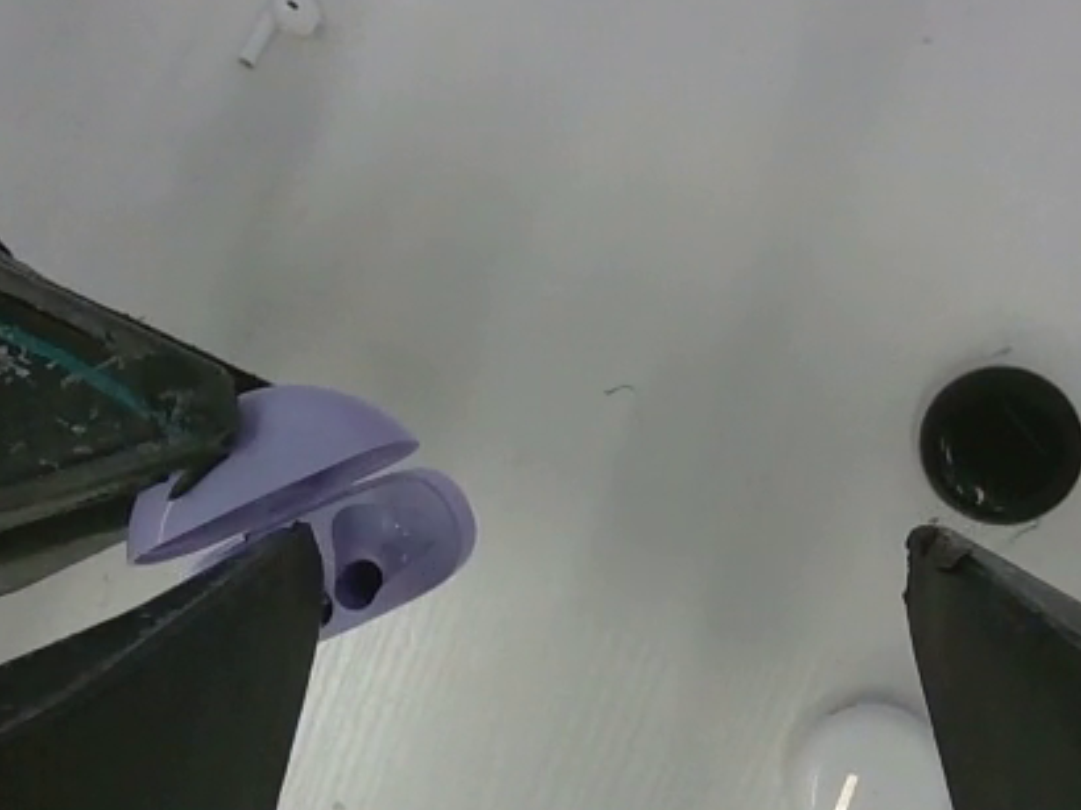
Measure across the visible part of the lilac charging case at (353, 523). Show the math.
Real size ~ 4.0 cm
Endpoints: (214, 468), (459, 565)
Apparent size = sqrt((459 - 214)**2 + (565 - 468)**2) = 264 px
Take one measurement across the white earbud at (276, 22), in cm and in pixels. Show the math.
Real size ~ 2.6 cm
Endpoints: (249, 37), (316, 1)
Apparent size = sqrt((316 - 249)**2 + (37 - 1)**2) = 76 px
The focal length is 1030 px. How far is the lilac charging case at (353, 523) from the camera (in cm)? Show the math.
Distance = focal length * real size / apparent size = 1030 * 4.0 / 264 = 15.6 cm
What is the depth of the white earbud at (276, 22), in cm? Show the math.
Distance = focal length * real size / apparent size = 1030 * 2.6 / 76 = 35.2 cm
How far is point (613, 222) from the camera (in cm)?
34.0
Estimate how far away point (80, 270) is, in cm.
34.4
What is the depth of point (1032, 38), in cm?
34.3
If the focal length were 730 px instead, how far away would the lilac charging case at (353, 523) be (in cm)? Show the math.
Distance = focal length * real size / apparent size = 730 * 4.0 / 264 = 11.1 cm
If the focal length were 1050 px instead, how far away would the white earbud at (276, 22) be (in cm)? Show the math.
Distance = focal length * real size / apparent size = 1050 * 2.6 / 76 = 35.9 cm
